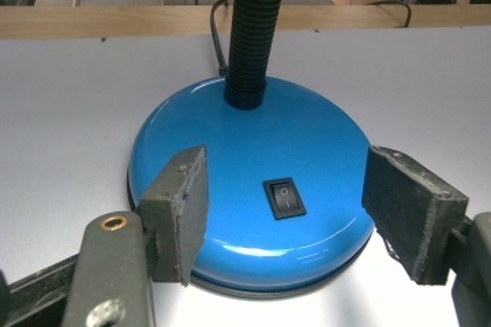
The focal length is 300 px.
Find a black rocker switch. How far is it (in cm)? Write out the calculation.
Position in the image: (287, 206)
Opposite edges: (270, 202), (298, 193)
Span in pixels = √((298 − 270)² + (202 − 193)²) = 29 px
Physical span ≈ 1.4 cm
Distance from the camera = focal length × physical span ÷ span in pixels = 300 × 1.4 ÷ 29 = 14.5 cm
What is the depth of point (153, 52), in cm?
24.3
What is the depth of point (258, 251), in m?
0.125
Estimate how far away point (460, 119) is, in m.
0.238
